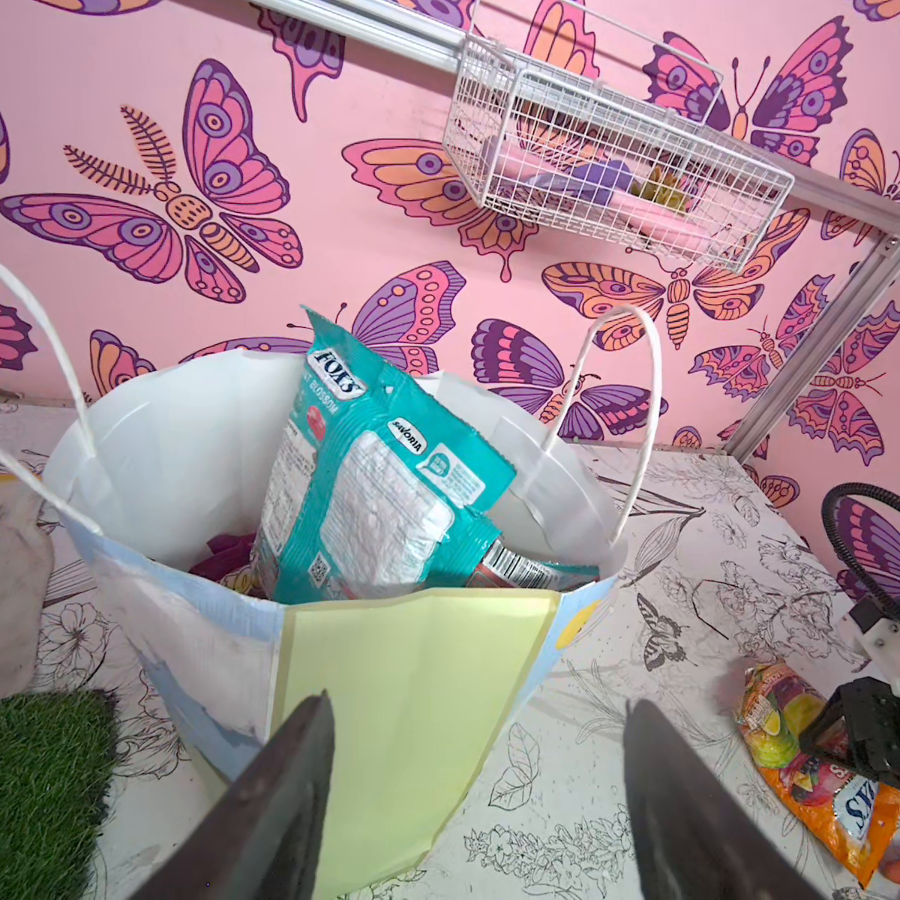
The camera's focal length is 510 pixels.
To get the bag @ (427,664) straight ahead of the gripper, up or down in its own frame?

Down

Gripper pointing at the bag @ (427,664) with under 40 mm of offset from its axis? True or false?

False

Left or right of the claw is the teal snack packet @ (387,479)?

Left

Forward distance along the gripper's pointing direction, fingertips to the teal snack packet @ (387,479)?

116 mm

